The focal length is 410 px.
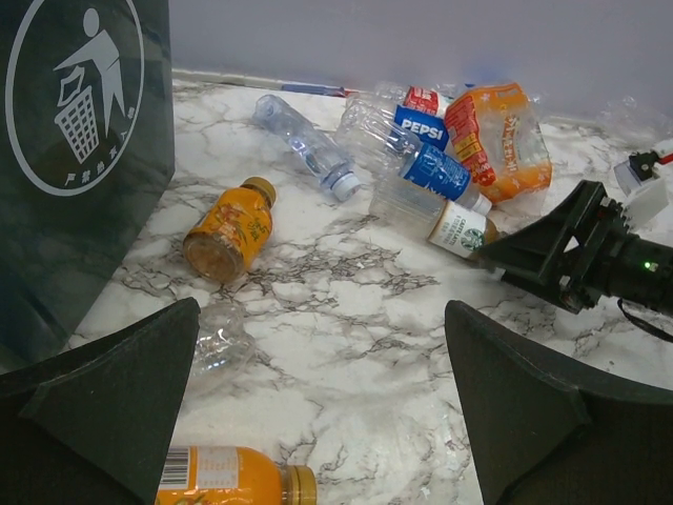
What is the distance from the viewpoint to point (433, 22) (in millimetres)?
575

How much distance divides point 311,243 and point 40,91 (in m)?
0.286

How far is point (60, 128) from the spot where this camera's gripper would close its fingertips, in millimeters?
192

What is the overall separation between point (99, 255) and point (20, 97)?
6.46 inches

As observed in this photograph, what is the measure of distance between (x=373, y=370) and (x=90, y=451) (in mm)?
321

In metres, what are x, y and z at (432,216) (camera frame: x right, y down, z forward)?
(0.108, -0.048, 0.481)

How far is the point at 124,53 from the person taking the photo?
265mm

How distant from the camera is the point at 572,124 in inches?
28.63

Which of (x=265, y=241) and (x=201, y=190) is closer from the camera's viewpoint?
(x=265, y=241)

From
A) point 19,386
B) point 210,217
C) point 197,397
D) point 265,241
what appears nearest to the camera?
point 19,386

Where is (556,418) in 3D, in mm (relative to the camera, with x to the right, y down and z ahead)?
(39, 29, 74)

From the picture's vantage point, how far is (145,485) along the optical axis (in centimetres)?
10.8

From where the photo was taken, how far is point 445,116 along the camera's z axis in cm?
52.8

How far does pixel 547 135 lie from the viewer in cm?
68.9

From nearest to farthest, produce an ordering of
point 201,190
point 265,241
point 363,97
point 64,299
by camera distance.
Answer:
point 64,299 → point 265,241 → point 201,190 → point 363,97

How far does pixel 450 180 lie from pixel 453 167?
0.64 inches

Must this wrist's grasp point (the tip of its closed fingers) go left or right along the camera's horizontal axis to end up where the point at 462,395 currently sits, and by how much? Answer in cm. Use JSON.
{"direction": "right", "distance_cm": 4.6}

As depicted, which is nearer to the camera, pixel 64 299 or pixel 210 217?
pixel 64 299

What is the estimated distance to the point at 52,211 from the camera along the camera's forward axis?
24.8cm

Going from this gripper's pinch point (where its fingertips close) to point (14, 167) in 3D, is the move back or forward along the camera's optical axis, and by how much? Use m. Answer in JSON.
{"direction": "forward", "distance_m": 0.057}

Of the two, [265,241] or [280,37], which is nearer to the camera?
[265,241]

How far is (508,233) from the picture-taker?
532 millimetres

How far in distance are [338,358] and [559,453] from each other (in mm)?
322

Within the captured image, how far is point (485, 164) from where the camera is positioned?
0.493 metres

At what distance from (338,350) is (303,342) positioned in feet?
0.111

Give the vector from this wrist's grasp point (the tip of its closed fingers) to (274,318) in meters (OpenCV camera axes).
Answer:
(-0.056, 0.039, 0.247)

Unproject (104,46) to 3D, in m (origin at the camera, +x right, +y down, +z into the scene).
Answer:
(-0.140, -0.125, 0.242)
